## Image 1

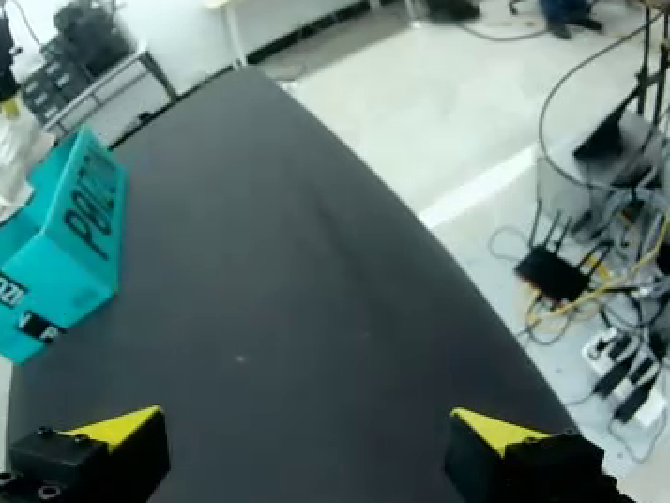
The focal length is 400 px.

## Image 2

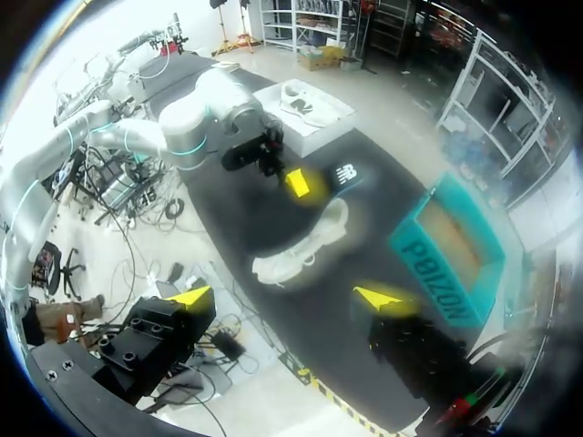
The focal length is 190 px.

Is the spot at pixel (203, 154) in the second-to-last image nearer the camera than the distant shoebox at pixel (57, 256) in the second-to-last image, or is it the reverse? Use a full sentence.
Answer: In the comparison between the spot at pixel (203, 154) in the second-to-last image and the distant shoebox at pixel (57, 256) in the second-to-last image, the closer to the camera is the distant shoebox at pixel (57, 256) in the second-to-last image.
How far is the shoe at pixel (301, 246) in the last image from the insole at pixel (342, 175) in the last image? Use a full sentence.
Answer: A string stretched from the shoe at pixel (301, 246) in the last image to the insole at pixel (342, 175) in the last image would measure 194 mm.
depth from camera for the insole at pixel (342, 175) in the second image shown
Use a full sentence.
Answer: In camera coordinates, the insole at pixel (342, 175) in the second image shown has a depth of 313 mm.
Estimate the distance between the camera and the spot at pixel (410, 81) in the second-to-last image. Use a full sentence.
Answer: Relative to the camera, the spot at pixel (410, 81) in the second-to-last image sits at a depth of 2102 mm.
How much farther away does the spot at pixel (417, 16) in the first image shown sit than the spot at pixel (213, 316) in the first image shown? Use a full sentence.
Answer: The camera's distance to the spot at pixel (417, 16) in the first image shown is greater than its distance to the spot at pixel (213, 316) in the first image shown by 2233 mm.
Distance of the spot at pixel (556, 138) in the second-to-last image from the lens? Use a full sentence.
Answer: The spot at pixel (556, 138) in the second-to-last image sits 1460 mm from the camera.
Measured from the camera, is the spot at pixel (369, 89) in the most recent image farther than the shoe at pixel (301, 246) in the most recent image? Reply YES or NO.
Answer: YES
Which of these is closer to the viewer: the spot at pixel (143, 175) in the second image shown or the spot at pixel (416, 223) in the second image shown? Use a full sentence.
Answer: Between the spot at pixel (143, 175) in the second image shown and the spot at pixel (416, 223) in the second image shown, the one more in the foreground is the spot at pixel (416, 223) in the second image shown.
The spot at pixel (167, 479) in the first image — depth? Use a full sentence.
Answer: The depth of the spot at pixel (167, 479) in the first image is 321 mm.
